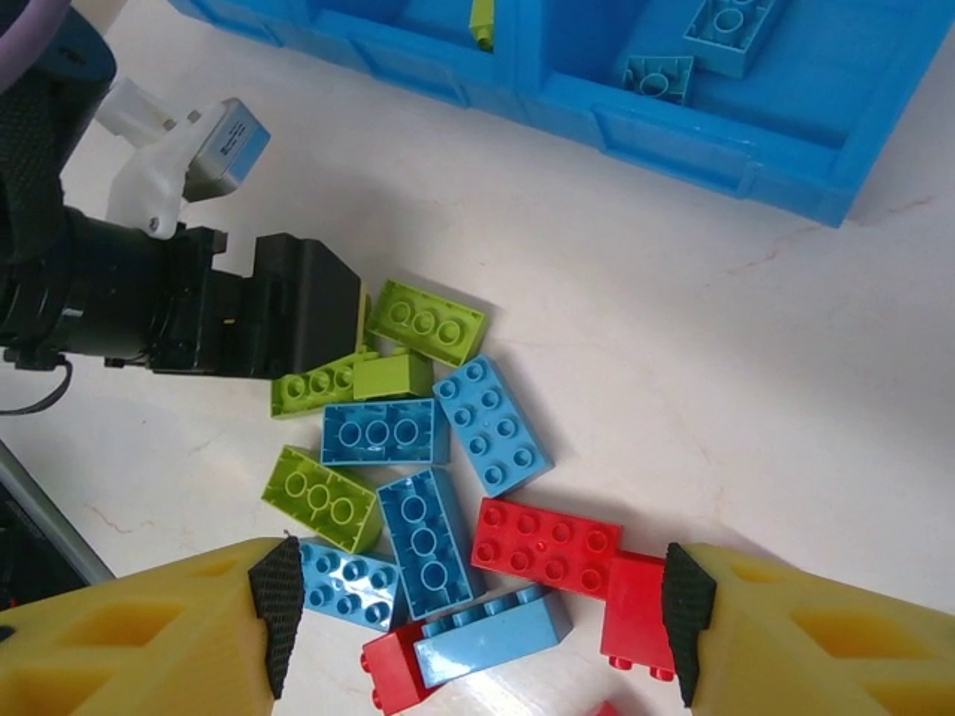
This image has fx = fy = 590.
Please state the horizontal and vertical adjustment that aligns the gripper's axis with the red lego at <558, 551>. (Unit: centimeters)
3.4 centimeters right; 11.9 centimeters down
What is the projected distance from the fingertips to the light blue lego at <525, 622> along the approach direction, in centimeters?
9.9 centimeters
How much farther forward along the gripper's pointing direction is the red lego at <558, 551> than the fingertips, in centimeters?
12.4 centimeters
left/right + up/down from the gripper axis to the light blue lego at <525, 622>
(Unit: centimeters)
1.9 centimeters right; 13.6 centimeters down
